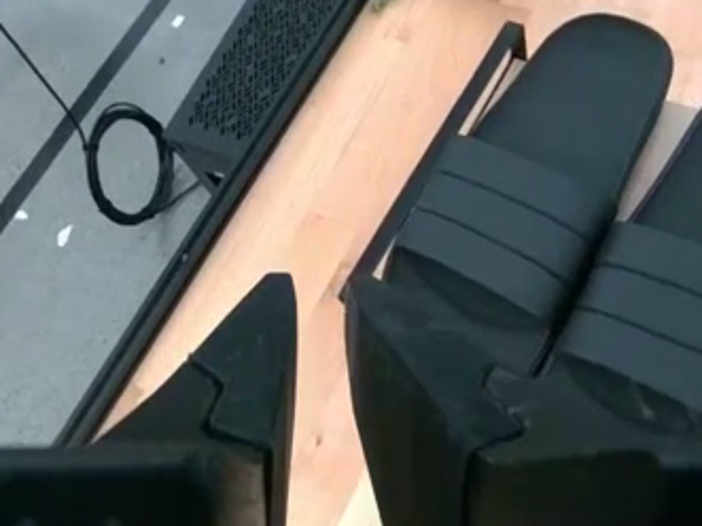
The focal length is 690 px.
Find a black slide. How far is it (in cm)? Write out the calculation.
Pixel: (514, 215)
Endpoints: (462, 136), (614, 217)
Apparent span = sqrt((614 - 462)**2 + (217 - 136)**2) = 172 px
Physical span ~ 8.2 cm
Distance from the camera = focal length * physical span / apparent span = 690 * 8.2 / 172 = 32.9 cm
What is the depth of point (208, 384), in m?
0.069
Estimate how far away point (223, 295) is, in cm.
59.0
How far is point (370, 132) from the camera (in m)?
0.627
